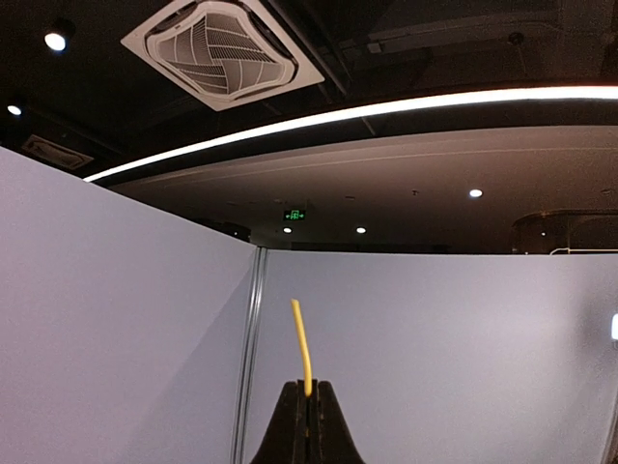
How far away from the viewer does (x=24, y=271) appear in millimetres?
442

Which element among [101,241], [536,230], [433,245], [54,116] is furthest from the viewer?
[433,245]

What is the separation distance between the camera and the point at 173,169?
3532 mm

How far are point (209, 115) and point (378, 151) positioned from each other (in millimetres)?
1596

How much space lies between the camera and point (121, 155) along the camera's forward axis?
134.01 inches

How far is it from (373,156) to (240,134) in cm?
106.0

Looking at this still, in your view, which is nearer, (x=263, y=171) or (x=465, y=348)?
(x=465, y=348)

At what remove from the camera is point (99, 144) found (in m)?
3.160

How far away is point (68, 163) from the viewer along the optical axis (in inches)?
139.06

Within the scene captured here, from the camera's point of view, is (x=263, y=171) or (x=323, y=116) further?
(x=263, y=171)

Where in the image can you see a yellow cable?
(301, 342)

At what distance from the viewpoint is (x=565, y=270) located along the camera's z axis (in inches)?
23.61

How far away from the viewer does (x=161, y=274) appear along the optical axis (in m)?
0.721

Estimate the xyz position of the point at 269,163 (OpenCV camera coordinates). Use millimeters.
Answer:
(-331, -583, 2961)

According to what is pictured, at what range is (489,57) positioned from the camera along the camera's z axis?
1827 mm

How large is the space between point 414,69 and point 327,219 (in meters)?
2.365

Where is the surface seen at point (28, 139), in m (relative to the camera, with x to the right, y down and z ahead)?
(-3.352, -1.061, 2.898)

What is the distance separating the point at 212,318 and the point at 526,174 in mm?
2683
